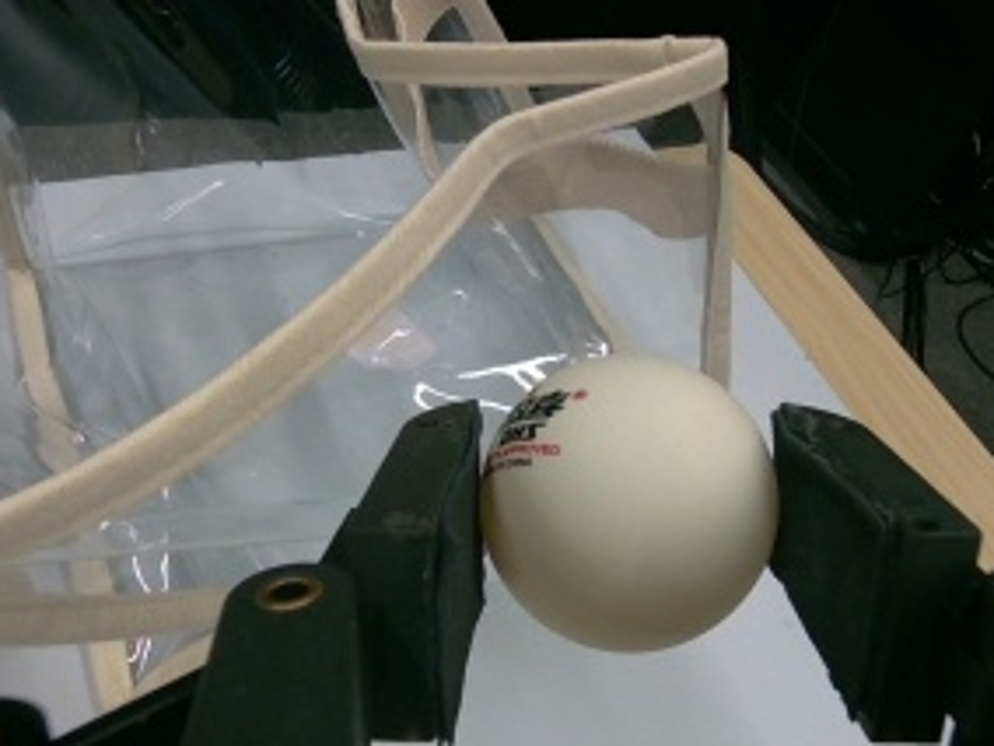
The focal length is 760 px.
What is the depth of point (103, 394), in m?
0.305
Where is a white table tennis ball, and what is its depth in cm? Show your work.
Position in the image: (631, 488)
Opposite edges: (484, 502), (775, 502)
Size in the image = 775 - 484 = 291 px
Real size ≈ 3.5 cm
Distance from the camera = focal length * real size / size in the image = 760 * 3.5 / 291 = 9.1 cm
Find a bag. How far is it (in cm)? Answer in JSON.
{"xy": [183, 281], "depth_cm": 34.7}
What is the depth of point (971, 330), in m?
1.543
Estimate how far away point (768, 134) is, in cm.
151.1
